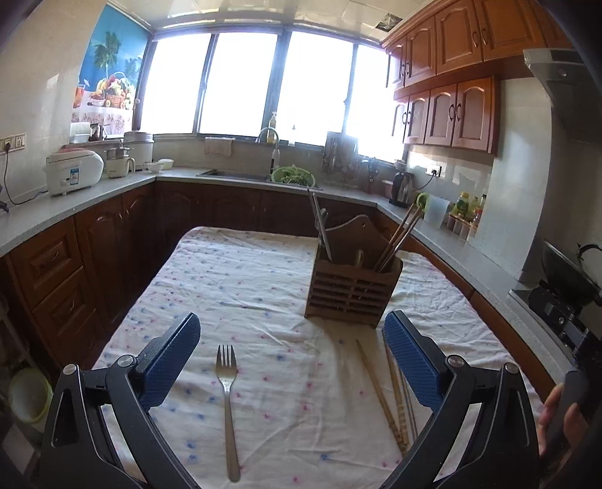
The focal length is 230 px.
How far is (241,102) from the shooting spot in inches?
69.33

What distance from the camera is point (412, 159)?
1854 millimetres

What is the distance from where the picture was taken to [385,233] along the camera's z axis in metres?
1.229

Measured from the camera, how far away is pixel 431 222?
1074 mm

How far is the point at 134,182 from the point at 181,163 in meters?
0.779

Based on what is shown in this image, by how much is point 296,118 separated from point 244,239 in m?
1.609

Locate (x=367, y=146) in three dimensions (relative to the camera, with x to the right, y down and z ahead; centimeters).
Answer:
(72.1, -92.4, 191.3)

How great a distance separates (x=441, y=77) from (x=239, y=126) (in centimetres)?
165.8

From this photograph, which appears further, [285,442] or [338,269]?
[338,269]

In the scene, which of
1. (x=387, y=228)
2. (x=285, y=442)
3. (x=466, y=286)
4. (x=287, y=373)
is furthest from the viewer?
(x=387, y=228)

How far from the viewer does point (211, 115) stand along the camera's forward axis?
1.794 meters

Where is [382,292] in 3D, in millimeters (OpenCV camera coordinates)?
(159, 79, 371)

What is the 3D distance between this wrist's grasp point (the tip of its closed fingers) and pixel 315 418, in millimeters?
200

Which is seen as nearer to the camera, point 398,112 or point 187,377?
point 187,377

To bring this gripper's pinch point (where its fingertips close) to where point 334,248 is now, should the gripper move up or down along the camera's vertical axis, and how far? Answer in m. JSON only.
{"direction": "up", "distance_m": 0.032}

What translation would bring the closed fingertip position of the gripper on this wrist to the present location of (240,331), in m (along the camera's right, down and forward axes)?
(-0.078, 0.100, 0.216)

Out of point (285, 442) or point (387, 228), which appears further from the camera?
point (387, 228)

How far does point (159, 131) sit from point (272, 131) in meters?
1.143

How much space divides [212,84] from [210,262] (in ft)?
6.484

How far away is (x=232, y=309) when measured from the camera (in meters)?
0.395

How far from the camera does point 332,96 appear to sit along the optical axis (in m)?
1.749

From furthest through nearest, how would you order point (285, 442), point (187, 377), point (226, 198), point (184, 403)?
point (226, 198) → point (187, 377) → point (184, 403) → point (285, 442)

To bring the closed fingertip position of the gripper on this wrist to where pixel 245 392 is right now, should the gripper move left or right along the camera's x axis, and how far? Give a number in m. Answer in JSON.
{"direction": "left", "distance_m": 0.055}

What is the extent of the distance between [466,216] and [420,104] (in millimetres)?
871

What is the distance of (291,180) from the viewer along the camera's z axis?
155.7 centimetres

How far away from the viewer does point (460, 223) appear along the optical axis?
999 millimetres

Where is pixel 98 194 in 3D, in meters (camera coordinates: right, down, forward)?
(-0.882, -0.242, 0.786)
